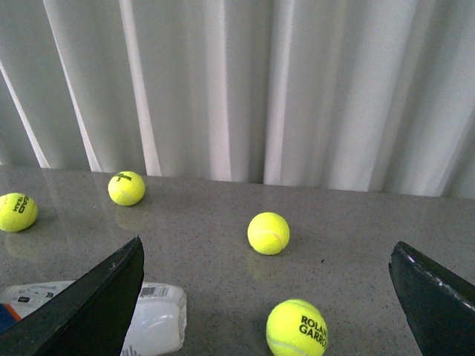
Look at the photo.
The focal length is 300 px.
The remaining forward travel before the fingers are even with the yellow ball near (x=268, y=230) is 28 cm.
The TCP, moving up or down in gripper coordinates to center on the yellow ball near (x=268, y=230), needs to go 22 cm down.
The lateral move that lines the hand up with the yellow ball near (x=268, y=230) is 4 cm right.
